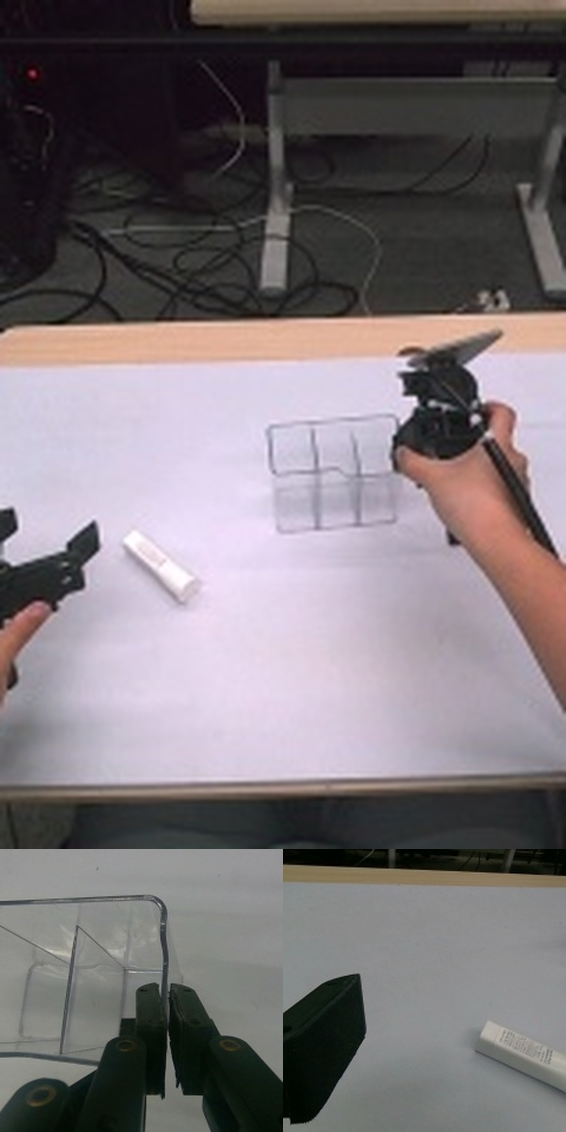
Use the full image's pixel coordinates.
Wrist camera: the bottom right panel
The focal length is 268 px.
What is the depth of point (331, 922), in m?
0.297
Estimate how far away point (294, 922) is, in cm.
28.7
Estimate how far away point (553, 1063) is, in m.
0.191
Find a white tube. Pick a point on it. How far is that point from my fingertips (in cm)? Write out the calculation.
Where the fingertips would meet: at (485, 1002), depth ≈ 11.4 cm
White tube: at (539, 1061), depth ≈ 19.2 cm
Forward = object depth - fingertip depth = 19.2 - 11.4 = 7.8 cm
Right of the fingertips ≈ 4.6 cm
Down from the fingertips ≈ 4.8 cm
Distance = √(forward² + right² + down²) = √(7.8² + 4.6² + 4.8²) = 10.2 cm
